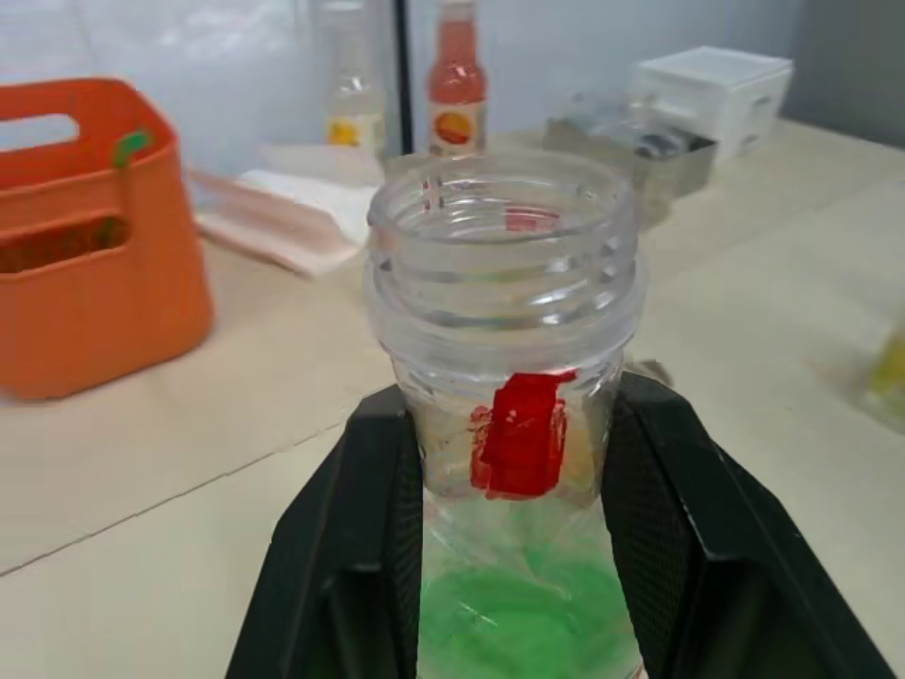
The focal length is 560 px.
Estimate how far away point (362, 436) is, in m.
0.074
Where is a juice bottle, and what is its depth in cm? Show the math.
Position in the image: (457, 85)
Endpoints: (430, 77), (485, 77)
Apparent size = 485 - 430 = 55 px
Real size ≈ 5.4 cm
Distance from the camera = focal length * real size / apparent size = 560 * 5.4 / 55 = 55.0 cm
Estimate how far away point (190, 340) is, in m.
0.408
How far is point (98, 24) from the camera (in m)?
0.550
